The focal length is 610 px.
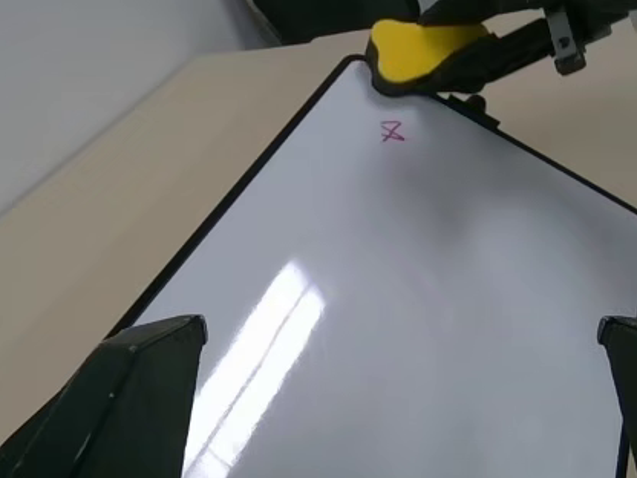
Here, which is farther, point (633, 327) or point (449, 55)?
point (449, 55)

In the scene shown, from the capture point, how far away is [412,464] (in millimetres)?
211

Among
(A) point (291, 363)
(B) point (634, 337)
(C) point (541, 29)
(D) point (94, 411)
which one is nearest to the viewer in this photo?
(D) point (94, 411)

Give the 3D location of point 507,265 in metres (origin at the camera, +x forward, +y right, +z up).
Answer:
(0.283, 0.090, -0.013)

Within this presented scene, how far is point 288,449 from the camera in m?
0.202

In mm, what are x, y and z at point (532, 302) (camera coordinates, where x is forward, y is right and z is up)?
(274, 99, -30)

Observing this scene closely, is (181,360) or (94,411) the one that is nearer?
(94,411)

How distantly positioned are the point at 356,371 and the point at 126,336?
0.153 meters

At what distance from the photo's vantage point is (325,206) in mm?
273

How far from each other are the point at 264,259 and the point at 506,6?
182 mm

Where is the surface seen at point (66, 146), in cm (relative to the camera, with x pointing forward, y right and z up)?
(68.2, -27.3, 10.0)

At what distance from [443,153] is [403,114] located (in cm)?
3.1

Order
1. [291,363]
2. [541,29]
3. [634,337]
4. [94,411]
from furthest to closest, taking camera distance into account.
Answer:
[541,29]
[291,363]
[634,337]
[94,411]

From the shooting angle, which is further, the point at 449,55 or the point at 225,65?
the point at 225,65

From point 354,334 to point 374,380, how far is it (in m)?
0.020

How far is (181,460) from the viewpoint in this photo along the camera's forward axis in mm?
90

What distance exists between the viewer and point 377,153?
30.1 cm

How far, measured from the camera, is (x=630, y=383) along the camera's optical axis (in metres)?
0.091

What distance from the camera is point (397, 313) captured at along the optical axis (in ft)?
0.817

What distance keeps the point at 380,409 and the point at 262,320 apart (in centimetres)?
5.5

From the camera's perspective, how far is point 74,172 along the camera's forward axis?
66.8 centimetres

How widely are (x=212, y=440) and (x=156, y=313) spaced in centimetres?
5.0

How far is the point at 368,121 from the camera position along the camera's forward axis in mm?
313
